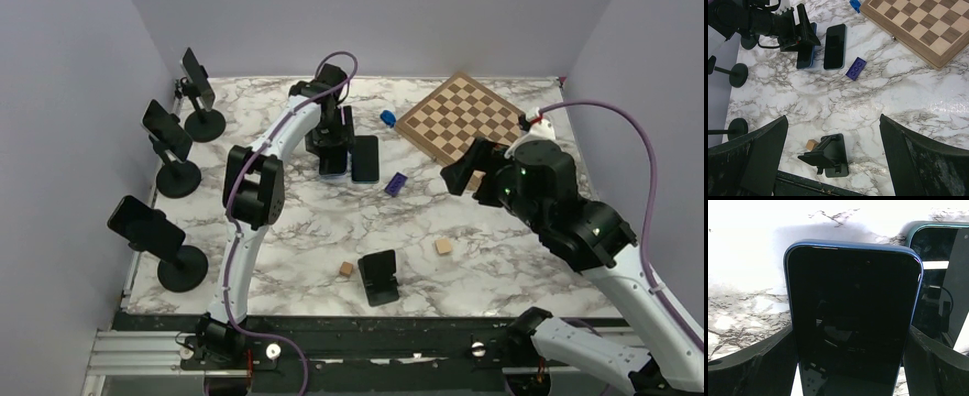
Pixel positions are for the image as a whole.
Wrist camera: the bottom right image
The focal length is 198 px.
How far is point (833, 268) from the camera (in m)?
0.105
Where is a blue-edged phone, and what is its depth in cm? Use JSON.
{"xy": [854, 328], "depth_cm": 12.4}
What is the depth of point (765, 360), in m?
0.087
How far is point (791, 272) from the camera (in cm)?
10.7
